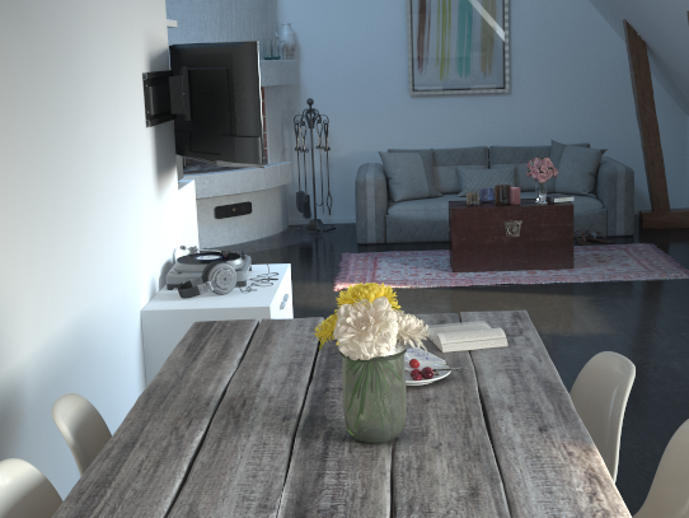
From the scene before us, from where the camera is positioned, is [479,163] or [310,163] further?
[310,163]

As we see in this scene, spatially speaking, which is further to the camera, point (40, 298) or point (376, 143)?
point (376, 143)

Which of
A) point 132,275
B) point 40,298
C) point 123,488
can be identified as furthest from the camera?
point 132,275

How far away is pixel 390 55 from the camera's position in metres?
10.8

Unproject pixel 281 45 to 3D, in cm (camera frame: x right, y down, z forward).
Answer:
(-58, -197, 1050)

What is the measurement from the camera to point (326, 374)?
124 inches

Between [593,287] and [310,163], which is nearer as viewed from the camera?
[593,287]

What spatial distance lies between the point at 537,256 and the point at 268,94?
3.30m

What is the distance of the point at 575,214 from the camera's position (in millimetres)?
9732

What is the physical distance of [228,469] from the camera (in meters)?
2.47

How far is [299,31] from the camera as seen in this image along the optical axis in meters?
10.8

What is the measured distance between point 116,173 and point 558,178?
5.84 m

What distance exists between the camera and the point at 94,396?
449 centimetres

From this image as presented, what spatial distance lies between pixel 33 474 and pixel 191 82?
3.82m

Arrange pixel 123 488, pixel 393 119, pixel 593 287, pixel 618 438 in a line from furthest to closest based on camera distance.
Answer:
1. pixel 393 119
2. pixel 593 287
3. pixel 618 438
4. pixel 123 488

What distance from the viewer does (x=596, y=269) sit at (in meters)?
8.37

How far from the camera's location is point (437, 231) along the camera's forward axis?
979cm

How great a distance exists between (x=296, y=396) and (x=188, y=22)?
722 cm

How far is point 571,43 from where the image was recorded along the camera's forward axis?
35.2ft

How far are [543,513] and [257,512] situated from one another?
56cm

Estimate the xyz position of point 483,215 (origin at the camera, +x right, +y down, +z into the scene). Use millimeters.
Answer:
(1041, -323, 8374)

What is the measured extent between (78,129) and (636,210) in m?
7.65

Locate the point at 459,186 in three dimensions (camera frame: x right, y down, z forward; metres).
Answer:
(1.06, -0.66, 10.29)
